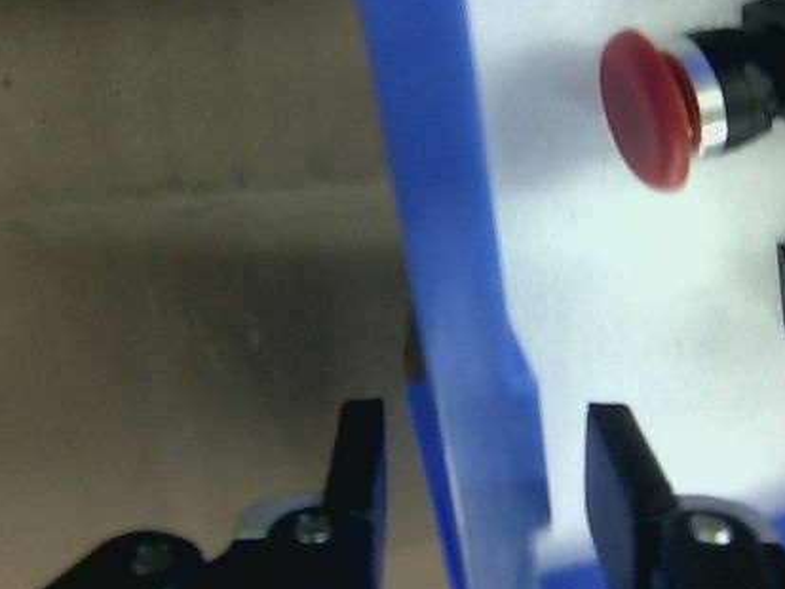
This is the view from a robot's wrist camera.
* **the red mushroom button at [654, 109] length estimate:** 4.0 centimeters
